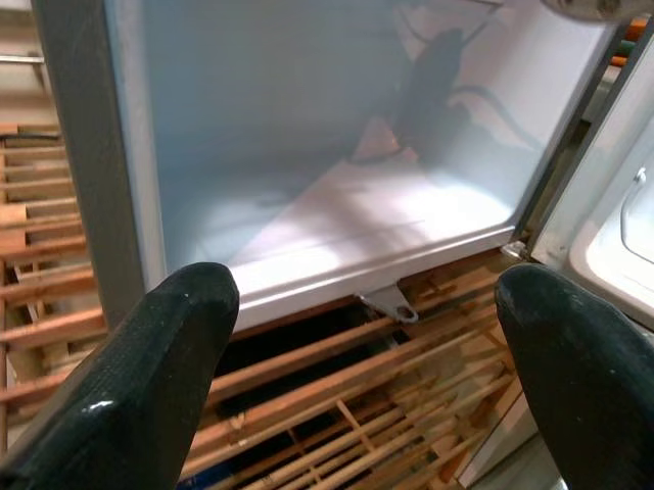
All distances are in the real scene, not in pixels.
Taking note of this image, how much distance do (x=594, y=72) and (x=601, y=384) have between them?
1.239ft

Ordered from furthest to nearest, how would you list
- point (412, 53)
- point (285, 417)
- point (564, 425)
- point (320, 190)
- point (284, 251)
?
point (412, 53) > point (320, 190) > point (284, 251) > point (285, 417) > point (564, 425)

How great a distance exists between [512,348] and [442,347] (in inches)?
9.64

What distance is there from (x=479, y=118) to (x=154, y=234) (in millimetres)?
360

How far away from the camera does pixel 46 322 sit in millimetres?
263

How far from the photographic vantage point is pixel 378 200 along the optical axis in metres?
0.412

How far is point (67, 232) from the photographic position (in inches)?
13.73

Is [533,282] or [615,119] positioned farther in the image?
[615,119]

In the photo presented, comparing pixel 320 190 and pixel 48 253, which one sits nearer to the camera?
pixel 48 253

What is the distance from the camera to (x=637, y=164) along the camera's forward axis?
298 millimetres

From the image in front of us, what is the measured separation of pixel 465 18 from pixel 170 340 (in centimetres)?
46.2

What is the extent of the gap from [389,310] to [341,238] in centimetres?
7.1

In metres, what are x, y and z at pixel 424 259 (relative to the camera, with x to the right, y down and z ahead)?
(0.084, 0.011, 0.373)

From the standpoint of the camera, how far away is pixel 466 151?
461mm

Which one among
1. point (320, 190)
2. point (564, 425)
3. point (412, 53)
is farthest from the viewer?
point (412, 53)

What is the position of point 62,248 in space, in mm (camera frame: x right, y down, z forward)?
(-213, 1, 328)

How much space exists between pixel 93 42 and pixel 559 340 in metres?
0.180

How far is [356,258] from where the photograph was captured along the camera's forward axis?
32.7 centimetres

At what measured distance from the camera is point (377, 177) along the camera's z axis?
0.452 metres

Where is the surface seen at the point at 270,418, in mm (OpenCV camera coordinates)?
(-35, 101, 244)

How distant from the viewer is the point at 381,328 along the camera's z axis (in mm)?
319

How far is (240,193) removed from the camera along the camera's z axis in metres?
0.377

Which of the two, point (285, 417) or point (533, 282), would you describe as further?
point (285, 417)
